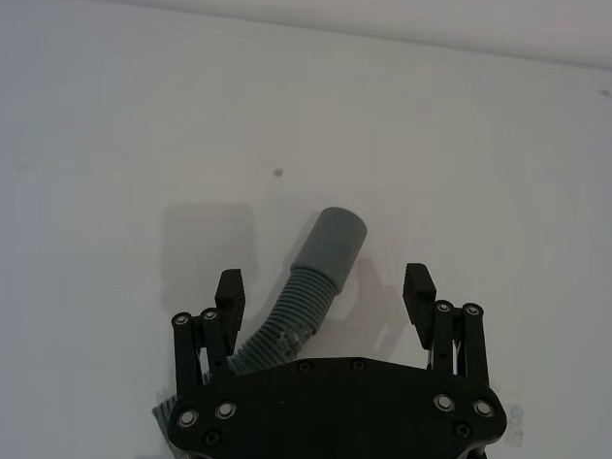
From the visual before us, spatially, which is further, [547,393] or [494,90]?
[494,90]

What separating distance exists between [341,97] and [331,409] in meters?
0.209

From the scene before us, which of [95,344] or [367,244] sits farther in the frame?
[367,244]

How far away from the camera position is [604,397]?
0.184 metres

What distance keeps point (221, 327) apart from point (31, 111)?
193 millimetres

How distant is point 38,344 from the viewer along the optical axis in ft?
0.564

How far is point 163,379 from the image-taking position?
16.9cm

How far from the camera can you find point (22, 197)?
204 mm

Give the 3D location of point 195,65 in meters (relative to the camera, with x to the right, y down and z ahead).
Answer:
(-0.075, -0.112, 0.259)

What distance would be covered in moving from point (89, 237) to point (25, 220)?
36 millimetres

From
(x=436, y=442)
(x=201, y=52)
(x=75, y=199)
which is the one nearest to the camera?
(x=436, y=442)

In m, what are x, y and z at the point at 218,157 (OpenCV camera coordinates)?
(-0.052, -0.042, 0.226)

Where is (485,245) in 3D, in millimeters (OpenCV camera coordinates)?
(103, 9, 216)

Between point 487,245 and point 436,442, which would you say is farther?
point 487,245

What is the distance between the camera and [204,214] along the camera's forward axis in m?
0.207

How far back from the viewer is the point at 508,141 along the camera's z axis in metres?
0.255

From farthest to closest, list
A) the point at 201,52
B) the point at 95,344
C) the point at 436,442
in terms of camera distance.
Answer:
the point at 201,52 → the point at 95,344 → the point at 436,442

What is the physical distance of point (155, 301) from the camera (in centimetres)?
18.4

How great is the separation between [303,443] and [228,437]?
1.9cm

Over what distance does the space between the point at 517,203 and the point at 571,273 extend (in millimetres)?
50

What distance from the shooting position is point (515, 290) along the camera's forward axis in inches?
8.07

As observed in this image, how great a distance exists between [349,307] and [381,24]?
22.3cm

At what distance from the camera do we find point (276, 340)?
6.08 inches
